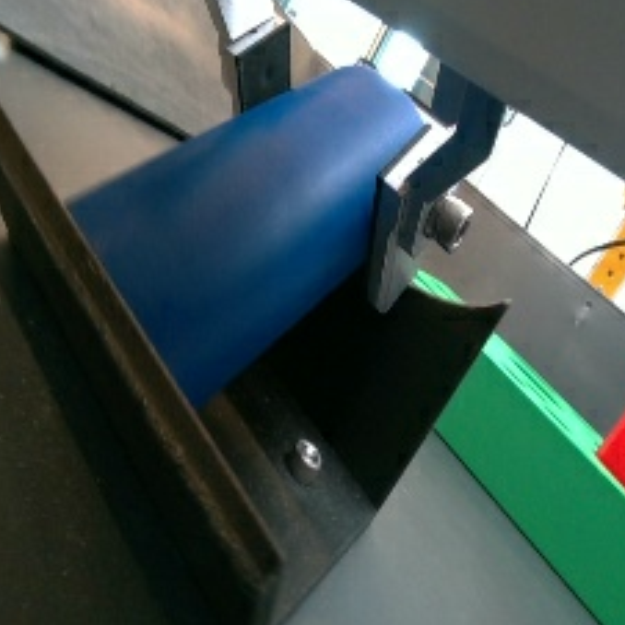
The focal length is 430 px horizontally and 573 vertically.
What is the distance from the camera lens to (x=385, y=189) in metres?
0.107

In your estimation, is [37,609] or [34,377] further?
[34,377]

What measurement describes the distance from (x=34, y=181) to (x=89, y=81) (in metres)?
0.254

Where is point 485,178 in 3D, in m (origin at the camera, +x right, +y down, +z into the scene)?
(0.959, -0.560, 2.397)

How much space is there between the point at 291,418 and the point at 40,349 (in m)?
0.081

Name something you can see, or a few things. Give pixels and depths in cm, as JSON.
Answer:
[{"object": "fixture", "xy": [219, 485], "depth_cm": 6.1}]

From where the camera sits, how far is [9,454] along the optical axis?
0.086 m

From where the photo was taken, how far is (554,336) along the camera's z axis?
0.511 metres

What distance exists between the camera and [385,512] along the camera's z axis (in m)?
0.170

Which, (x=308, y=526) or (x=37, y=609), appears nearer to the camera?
(x=37, y=609)

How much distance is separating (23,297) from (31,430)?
1.56 inches

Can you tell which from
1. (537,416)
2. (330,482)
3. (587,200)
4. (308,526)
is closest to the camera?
(308,526)

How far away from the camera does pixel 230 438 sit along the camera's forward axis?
0.412 ft

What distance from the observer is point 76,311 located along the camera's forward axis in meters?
0.082

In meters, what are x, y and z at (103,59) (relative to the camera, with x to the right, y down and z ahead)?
(-0.152, -0.138, 0.304)

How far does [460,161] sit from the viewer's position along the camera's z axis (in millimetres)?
99

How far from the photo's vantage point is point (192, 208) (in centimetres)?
9.6

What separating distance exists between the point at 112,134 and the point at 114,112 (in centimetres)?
4.7
